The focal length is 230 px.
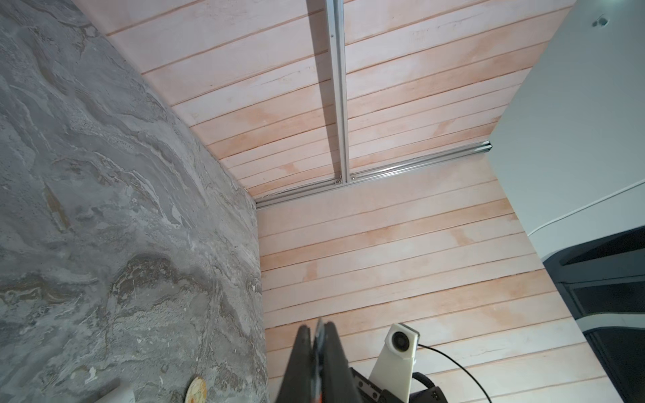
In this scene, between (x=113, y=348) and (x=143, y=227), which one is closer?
(x=113, y=348)

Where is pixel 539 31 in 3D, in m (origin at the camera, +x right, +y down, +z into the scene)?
(0.544, -0.401, 0.550)

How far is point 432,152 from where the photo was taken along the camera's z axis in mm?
901

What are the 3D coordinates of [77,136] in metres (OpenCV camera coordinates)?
(-0.298, -0.084, 0.283)

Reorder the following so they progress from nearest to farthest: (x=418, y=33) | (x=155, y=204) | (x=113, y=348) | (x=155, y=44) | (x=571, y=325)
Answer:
1. (x=113, y=348)
2. (x=155, y=204)
3. (x=155, y=44)
4. (x=418, y=33)
5. (x=571, y=325)

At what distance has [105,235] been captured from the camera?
29.0 centimetres

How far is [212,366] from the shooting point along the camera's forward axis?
1.441 ft

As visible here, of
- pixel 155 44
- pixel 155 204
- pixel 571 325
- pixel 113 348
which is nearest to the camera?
pixel 113 348

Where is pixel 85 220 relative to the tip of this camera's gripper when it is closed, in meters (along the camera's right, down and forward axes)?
(-0.274, -0.037, 0.176)

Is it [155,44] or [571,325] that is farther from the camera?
[571,325]

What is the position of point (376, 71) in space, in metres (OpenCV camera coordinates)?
(0.149, -0.312, 0.554)

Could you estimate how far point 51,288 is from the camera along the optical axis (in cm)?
22.6

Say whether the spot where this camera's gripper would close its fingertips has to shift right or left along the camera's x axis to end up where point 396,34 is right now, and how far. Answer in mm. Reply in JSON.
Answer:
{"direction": "right", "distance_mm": 176}

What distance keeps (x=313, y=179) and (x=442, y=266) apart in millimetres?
552

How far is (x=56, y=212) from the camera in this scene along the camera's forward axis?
9.62 inches

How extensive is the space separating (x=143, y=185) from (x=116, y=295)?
161mm

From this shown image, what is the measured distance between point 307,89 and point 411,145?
0.467 metres

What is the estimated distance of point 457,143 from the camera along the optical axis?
0.886 metres

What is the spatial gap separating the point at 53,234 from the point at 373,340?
0.778m

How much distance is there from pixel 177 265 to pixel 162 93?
352 mm

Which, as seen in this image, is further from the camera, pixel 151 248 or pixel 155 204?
pixel 155 204

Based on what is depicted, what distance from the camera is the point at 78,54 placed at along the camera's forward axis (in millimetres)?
307

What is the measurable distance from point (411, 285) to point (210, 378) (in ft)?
2.082

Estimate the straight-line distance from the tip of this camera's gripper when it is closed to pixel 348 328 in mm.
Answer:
746

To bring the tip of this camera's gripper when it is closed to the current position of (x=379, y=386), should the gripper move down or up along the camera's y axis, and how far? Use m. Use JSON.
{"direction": "down", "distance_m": 0.165}

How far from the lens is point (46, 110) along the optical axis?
10.09 inches

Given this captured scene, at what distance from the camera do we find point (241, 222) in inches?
28.11
